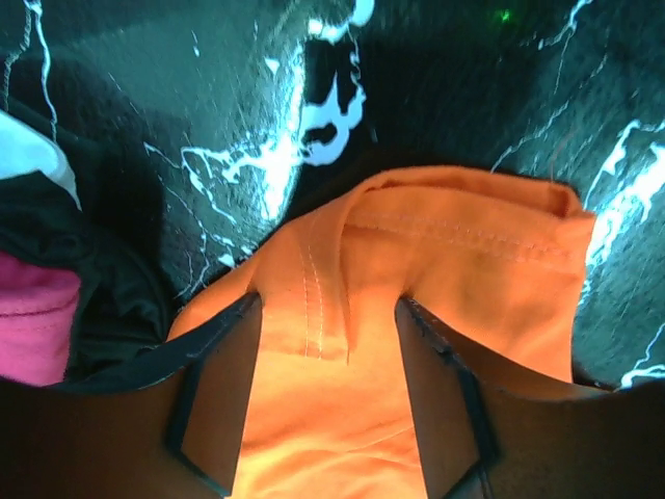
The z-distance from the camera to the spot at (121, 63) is 12 centimetres.
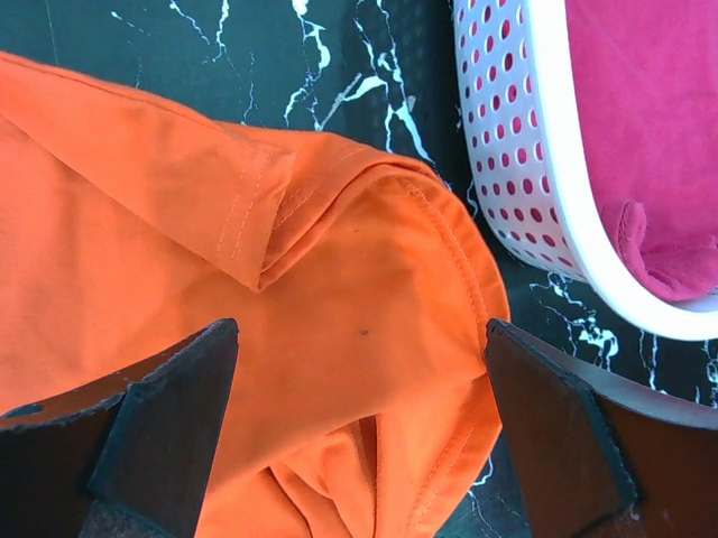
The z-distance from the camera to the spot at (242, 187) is 16 centimetres.
